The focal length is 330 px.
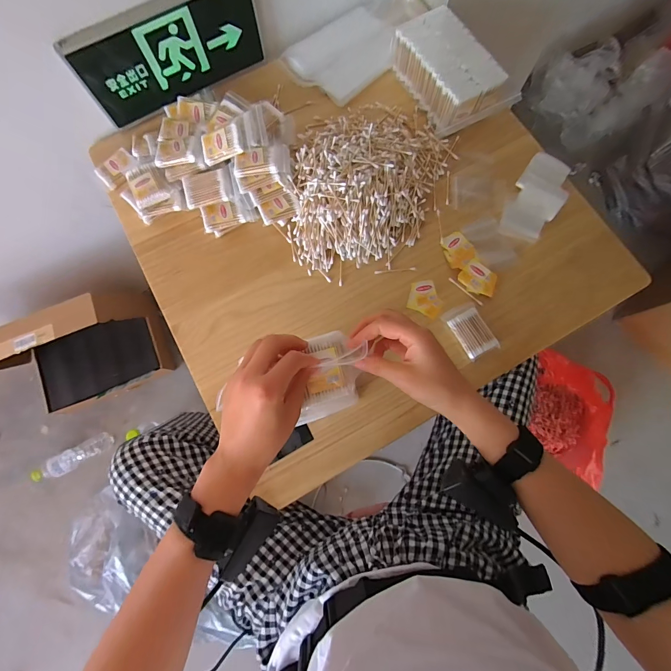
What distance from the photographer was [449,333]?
568 mm

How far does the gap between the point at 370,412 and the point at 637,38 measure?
204.2cm

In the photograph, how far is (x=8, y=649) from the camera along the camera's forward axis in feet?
3.091

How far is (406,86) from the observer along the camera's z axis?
2.220 feet

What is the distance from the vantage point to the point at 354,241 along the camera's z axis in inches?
22.78

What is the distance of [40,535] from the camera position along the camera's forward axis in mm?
986

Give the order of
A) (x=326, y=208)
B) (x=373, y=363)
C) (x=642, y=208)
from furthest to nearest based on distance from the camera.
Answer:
(x=642, y=208)
(x=326, y=208)
(x=373, y=363)

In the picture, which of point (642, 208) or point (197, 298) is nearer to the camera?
point (197, 298)

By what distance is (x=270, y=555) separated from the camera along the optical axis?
1.586ft

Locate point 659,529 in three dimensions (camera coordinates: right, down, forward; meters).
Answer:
(1.051, 0.627, 1.075)

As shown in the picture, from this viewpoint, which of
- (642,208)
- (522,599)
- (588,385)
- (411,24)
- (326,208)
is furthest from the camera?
(642,208)

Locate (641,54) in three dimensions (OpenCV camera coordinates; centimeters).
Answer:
(126.7, -116.5, 137.5)

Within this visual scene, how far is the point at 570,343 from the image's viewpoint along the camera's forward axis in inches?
55.87

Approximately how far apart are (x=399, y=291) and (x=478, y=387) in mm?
214

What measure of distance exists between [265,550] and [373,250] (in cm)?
51.1

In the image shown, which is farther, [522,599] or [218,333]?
[218,333]

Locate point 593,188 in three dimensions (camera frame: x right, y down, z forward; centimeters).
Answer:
(107.7, -61.2, 138.4)

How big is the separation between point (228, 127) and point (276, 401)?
498mm

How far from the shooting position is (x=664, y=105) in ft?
3.522

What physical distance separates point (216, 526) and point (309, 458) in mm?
263

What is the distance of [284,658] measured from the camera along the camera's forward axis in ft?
1.236

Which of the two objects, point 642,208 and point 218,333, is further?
point 642,208

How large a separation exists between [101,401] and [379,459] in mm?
913
